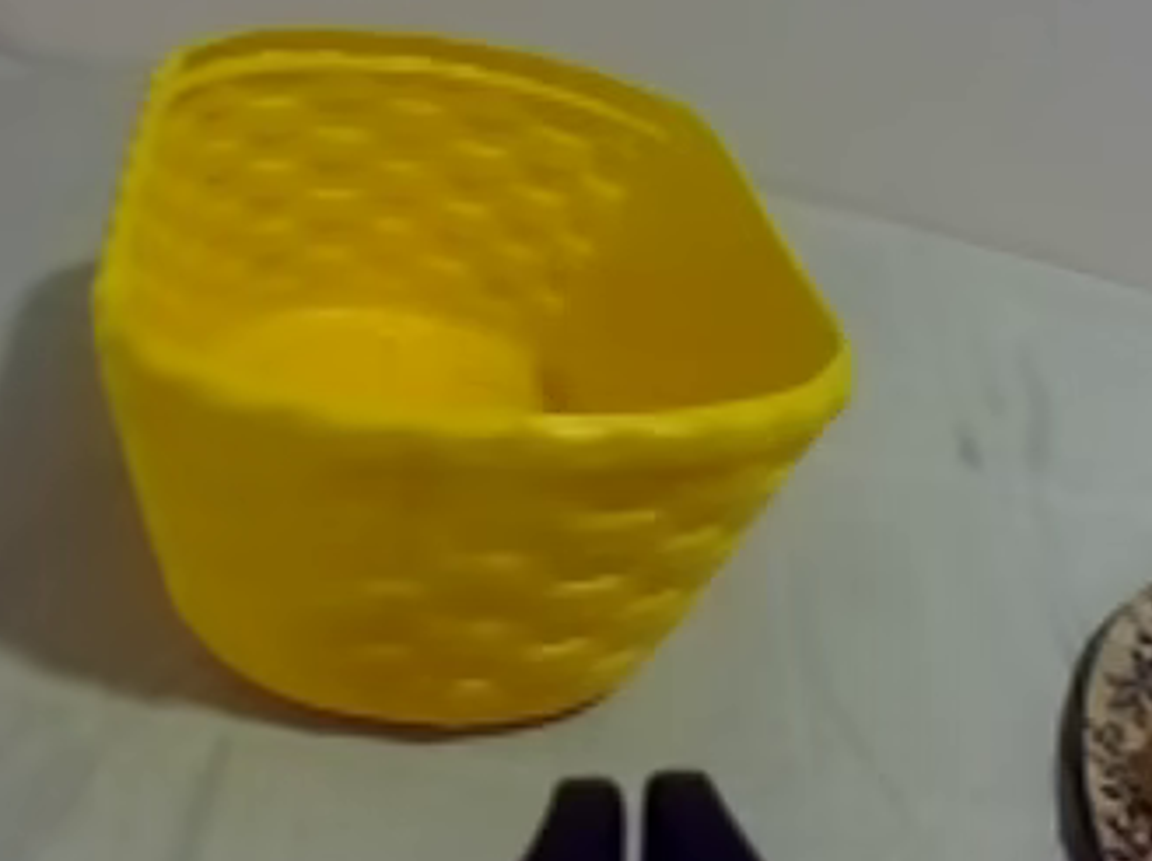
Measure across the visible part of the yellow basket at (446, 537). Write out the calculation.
Actual size ≈ 16.9 cm
Opposite edges: (96, 299), (782, 471)
Size in the image = sqrt((782 - 96)^2 + (471 - 299)^2) = 707 px
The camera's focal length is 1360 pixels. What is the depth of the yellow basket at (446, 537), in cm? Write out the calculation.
Distance = focal length * actual size / size in the image = 1360 * 16.9 / 707 = 32.5 cm
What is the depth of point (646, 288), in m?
0.460
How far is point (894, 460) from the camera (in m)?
0.523
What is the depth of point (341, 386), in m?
0.476
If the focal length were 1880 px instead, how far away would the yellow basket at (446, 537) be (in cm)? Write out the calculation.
Distance = focal length * actual size / size in the image = 1880 * 16.9 / 707 = 44.9 cm
